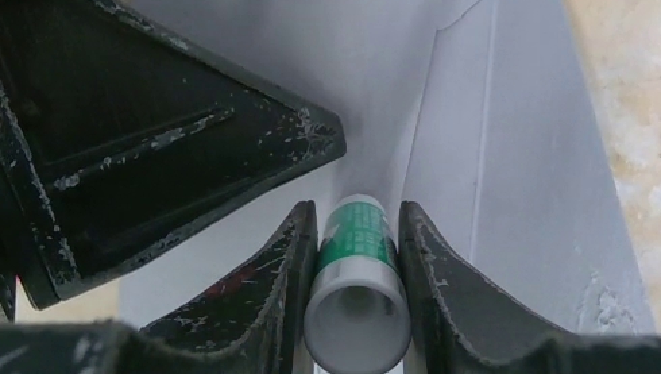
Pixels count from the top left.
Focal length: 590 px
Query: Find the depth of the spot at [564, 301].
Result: The spot at [564, 301] sits about 6.9 inches away.
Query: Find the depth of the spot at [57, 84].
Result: The spot at [57, 84] sits about 5.0 inches away.
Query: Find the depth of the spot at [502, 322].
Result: The spot at [502, 322] sits about 3.0 inches away.
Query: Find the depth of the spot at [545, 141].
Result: The spot at [545, 141] sits about 6.7 inches away.
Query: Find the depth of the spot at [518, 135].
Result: The spot at [518, 135] sits about 6.7 inches away.
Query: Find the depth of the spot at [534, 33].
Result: The spot at [534, 33] sits about 6.6 inches away.
